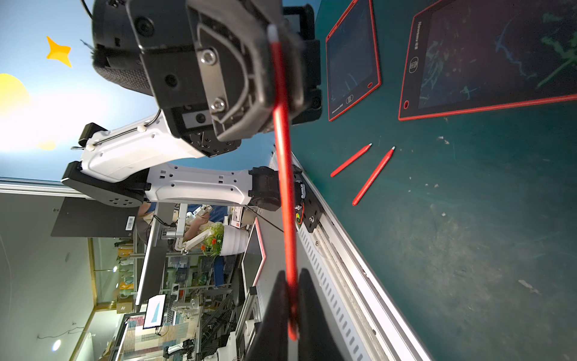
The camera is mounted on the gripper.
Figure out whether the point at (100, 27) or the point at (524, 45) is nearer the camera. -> The point at (100, 27).
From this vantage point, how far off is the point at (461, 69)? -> Approximately 9.0 in.
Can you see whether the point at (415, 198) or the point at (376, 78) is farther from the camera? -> The point at (376, 78).
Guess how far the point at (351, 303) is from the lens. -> Approximately 13.2 in.
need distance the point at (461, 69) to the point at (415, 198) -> Approximately 5.8 in.
